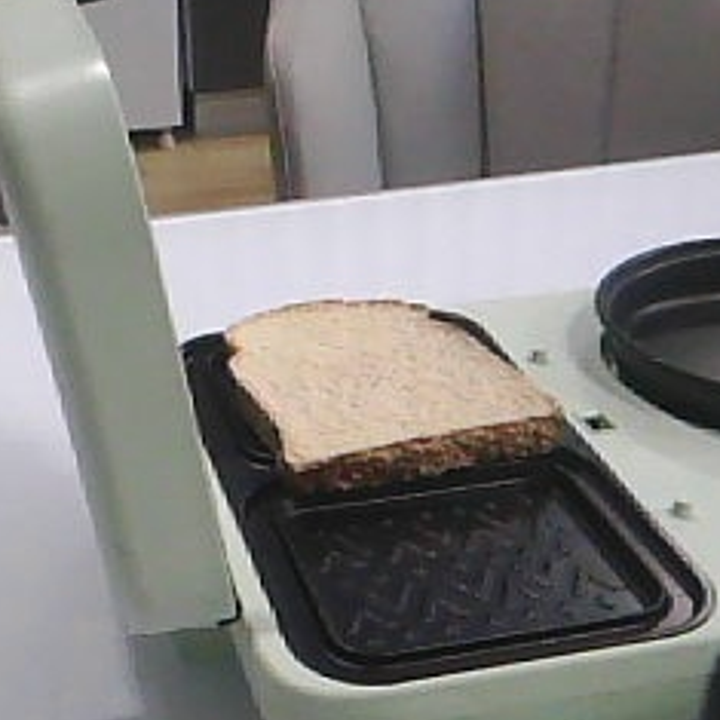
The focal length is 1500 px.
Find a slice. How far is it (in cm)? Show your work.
Position in the image: (369, 390)
Edge pixels: (245, 407), (515, 369)
Apparent size = sqrt((515 - 245)**2 + (407 - 369)**2) = 273 px
True size ~ 10.6 cm
Depth = focal length * true size / apparent size = 1500 * 10.6 / 273 = 58.2 cm
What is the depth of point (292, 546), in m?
0.497
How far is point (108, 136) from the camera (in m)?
0.325
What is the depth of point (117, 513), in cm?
38.1
